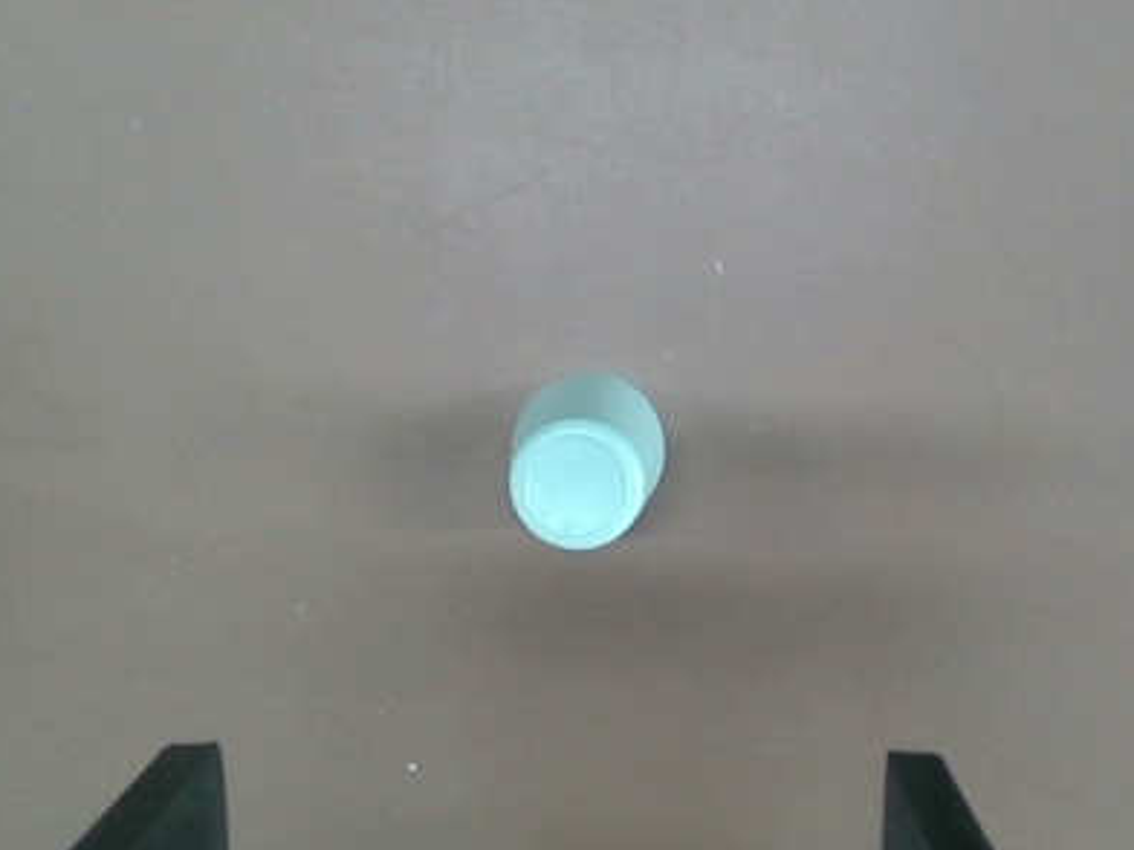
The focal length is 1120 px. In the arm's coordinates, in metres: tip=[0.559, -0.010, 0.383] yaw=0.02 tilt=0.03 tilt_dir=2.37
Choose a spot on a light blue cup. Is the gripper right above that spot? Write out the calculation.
Light blue cup: at (591, 438)
Where the gripper would land: (624, 447)
Error right in the picture: about -0.013 m
Error up in the picture: about 0.004 m
Picture right, in the arm's axes = (cos(yaw), sin(yaw)) = (cos(0.02), sin(0.02)) = (1.000, 0.020)
Picture up, in the arm's axes = (-sin(yaw), cos(yaw)) = (-0.020, 1.000)
Move = error right * picture right + error up * picture up = -0.013 * (1.000, 0.020) + 0.004 * (-0.020, 1.000) = (-0.013, 0.004) m
New position = tip + move = (0.559, -0.010) + (-0.013, 0.004) = (0.546, -0.006) m
Distance to move = sqrt((-0.013)^2 + 0.004^2) = 0.014 m
Lined up (within 0.02 m)? 0.014 < 0.02, so yes
